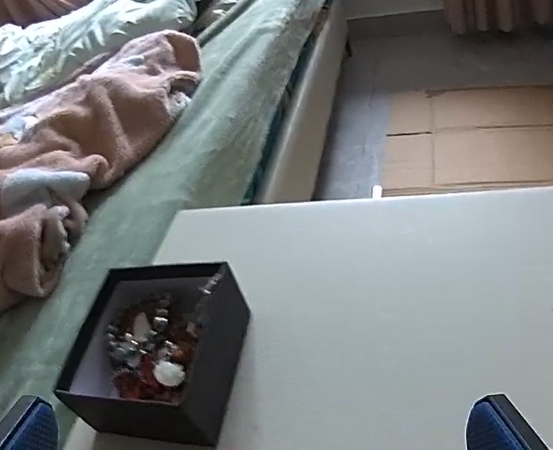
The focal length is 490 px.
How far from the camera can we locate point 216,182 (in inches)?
24.43

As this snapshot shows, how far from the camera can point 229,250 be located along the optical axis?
17.50 inches

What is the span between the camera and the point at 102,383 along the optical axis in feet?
1.115

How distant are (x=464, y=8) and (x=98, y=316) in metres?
1.620

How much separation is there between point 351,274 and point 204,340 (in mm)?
137

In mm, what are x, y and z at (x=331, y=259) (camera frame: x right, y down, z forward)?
(45, 28, 400)

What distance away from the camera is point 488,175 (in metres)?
1.085

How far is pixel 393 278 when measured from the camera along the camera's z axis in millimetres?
367

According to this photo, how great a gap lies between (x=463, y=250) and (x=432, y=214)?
0.049 metres

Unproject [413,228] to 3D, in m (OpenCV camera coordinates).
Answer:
(0.114, 0.002, 0.398)

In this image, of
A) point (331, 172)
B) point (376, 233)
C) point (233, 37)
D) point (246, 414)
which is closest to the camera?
point (246, 414)

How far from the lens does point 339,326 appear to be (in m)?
0.348

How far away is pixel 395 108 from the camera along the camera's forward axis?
140.2 centimetres

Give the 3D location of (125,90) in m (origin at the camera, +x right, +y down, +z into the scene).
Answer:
(-0.210, -0.191, 0.651)

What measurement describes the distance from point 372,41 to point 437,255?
5.321 feet

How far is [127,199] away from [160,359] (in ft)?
0.940

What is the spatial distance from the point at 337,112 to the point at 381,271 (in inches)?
46.16

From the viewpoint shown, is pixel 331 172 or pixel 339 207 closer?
pixel 339 207

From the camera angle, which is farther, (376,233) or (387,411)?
(376,233)

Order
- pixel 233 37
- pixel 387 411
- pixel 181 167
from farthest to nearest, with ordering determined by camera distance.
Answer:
pixel 233 37
pixel 181 167
pixel 387 411

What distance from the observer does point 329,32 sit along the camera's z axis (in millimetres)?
1351

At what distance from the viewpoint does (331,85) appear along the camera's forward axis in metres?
1.298

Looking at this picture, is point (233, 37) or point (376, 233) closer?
point (376, 233)
